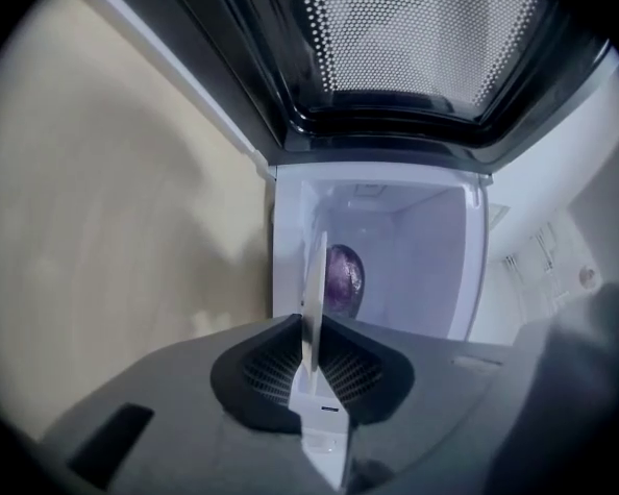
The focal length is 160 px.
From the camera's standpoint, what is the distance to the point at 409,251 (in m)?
0.30

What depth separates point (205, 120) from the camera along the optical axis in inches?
3.19

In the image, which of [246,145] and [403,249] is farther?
[403,249]

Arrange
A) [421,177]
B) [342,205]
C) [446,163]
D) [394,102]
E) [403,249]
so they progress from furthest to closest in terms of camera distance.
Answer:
[342,205] > [403,249] > [421,177] > [446,163] > [394,102]

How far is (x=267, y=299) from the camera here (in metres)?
0.19

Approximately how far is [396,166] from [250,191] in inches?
5.91

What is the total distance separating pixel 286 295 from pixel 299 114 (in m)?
0.17

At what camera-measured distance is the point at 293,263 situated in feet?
0.55

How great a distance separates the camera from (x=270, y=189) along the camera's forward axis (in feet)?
0.60

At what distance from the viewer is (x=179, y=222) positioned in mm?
80

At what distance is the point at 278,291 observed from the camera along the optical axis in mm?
172

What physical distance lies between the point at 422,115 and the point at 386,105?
2.9 centimetres

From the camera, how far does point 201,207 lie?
9.5 centimetres

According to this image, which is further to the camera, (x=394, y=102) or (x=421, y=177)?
(x=421, y=177)

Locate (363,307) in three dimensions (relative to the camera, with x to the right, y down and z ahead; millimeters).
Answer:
(144, 165, 401)

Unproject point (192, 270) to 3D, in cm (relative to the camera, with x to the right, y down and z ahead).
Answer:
(-7.9, 1.6, 9.2)

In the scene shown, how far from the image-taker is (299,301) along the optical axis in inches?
6.76

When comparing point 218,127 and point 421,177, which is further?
point 421,177

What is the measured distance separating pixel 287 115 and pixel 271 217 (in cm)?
11.8

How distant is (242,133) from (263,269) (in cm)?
14.1

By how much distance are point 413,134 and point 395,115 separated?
0.066ft

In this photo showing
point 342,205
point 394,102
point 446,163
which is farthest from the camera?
point 342,205

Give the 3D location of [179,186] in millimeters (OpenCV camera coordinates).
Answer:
(-80, -37, 76)
